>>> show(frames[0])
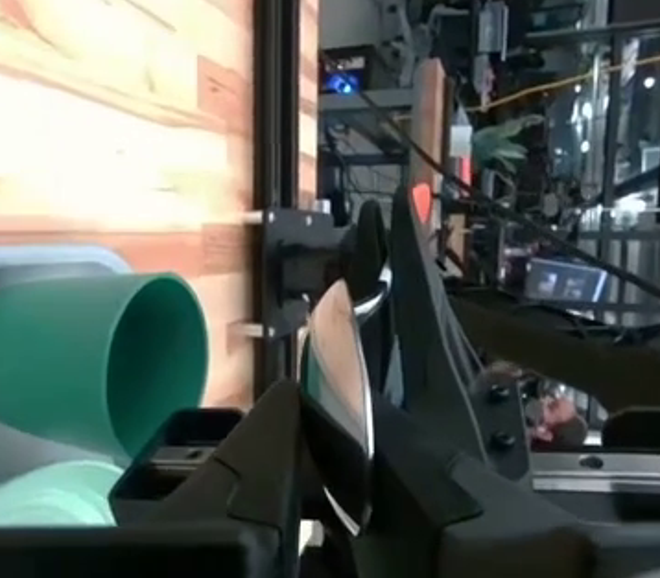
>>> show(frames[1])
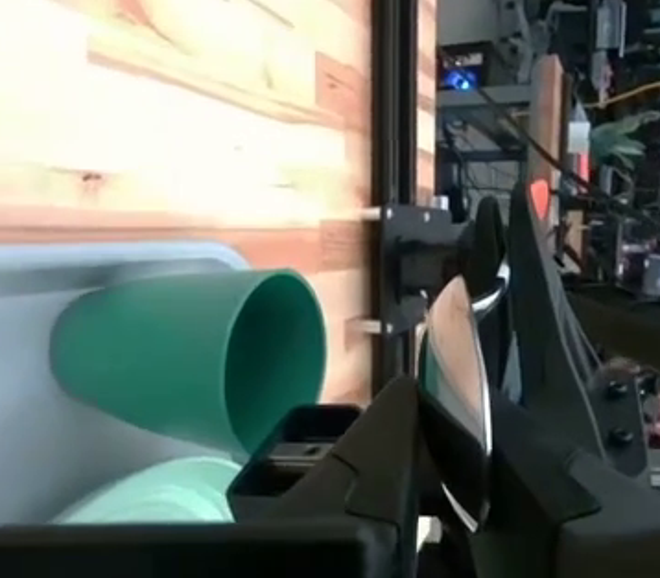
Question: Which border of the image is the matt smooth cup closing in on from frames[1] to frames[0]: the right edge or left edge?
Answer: left edge

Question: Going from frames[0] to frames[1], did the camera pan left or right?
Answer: left

